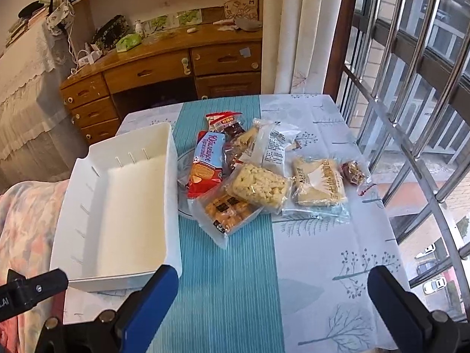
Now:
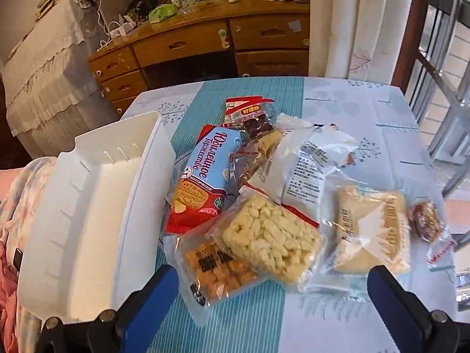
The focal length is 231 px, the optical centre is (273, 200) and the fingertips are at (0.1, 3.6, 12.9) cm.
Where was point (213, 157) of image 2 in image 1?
[211, 150]
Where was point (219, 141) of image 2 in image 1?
[212, 140]
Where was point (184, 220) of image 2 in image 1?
[201, 187]
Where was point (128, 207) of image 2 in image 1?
[166, 182]
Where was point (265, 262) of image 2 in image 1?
[260, 194]
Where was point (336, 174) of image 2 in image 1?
[290, 152]
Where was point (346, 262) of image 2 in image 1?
[305, 195]
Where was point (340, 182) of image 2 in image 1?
[293, 157]
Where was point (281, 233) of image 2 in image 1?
[265, 180]
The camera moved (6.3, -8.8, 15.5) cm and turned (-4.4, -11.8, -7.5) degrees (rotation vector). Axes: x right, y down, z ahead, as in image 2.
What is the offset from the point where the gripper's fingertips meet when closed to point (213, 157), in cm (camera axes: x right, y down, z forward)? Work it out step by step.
Match in image 1: (211, 150)
Lens distortion: small
Corrected for the turn = (211, 150) rotated by (4.4, 11.8, 7.5) degrees = (267, 128)
Disparity in x = 267 - 213 = 54 px
Pixels from centre = 267 - 273 = -6 px
Depth = (focal length · move right - pixels from centre · move ahead) / disparity = (231 · 6.3 - (-6) · 15.5) / 54 = (1455.3 - (-93)) / 54 = 1548.3 / 54 = 28.7 cm
Right of the camera ≈ -7.7 cm
Down from the camera ≈ -5.5 cm
Offset = (right, down, depth) - fingertips = (-7.7, -5.5, 28.7) - (0.1, 3.6, 12.9) = (-7.8, -9.1, 15.8) cm
If I closed now, would that point be between the fingertips? no
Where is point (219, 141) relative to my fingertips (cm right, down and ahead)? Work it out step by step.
Match in image 1: (212, 140)
Lens distortion: small
Corrected for the turn = (212, 140) rotated by (4.4, 11.8, 7.5) degrees = (269, 118)
Disparity in x = 269 - 219 = 50 px
Pixels from centre = 269 - 273 = -4 px
Depth = (focal length · move right - pixels from centre · move ahead) / disparity = (231 · 6.3 - (-4) · 15.5) / 50 = (1455.3 - (-62)) / 50 = 1517.3 / 50 = 30.3 cm
Right of the camera ≈ -7.4 cm
Down from the camera ≈ -8.1 cm
Offset = (right, down, depth) - fingertips = (-7.4, -8.1, 30.3) - (0.1, 3.6, 12.9) = (-7.5, -11.7, 17.4) cm
If I closed now, would that point be between the fingertips? no
